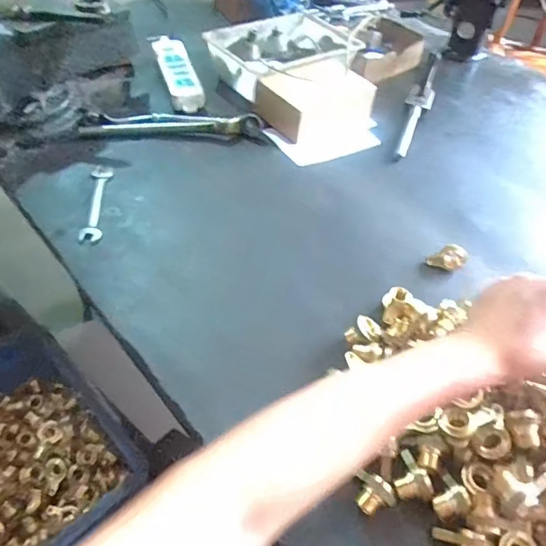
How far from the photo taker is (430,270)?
25.09 inches

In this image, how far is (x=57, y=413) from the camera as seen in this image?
0.745 m

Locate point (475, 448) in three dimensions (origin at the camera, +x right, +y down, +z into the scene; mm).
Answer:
(179, 154, 439)

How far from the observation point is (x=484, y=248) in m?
0.671

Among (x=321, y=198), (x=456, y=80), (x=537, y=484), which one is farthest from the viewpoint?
(x=456, y=80)

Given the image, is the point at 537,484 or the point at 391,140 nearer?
the point at 537,484

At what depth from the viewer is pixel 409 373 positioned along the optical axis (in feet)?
1.097

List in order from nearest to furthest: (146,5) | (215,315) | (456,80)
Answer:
(215,315) → (456,80) → (146,5)

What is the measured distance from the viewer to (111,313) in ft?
1.791

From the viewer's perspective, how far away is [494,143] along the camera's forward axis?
84.2 centimetres

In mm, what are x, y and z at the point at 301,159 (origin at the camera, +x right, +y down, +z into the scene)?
(44, -177, 775)

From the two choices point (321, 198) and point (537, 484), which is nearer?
point (537, 484)

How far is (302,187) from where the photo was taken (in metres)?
0.716

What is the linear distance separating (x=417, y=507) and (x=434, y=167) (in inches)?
20.71

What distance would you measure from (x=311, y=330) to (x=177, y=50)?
2.056 ft

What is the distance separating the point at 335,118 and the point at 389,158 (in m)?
0.120

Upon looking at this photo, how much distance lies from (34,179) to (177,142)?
21.6 centimetres

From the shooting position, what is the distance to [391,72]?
956 millimetres

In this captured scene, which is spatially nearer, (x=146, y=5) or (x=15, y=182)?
(x=15, y=182)

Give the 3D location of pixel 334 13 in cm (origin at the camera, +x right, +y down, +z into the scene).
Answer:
(14.2, -60.4, 116.1)

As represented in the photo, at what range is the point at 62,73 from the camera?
78.4cm

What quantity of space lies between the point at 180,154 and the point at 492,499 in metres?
0.597

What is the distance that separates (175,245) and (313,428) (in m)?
0.367
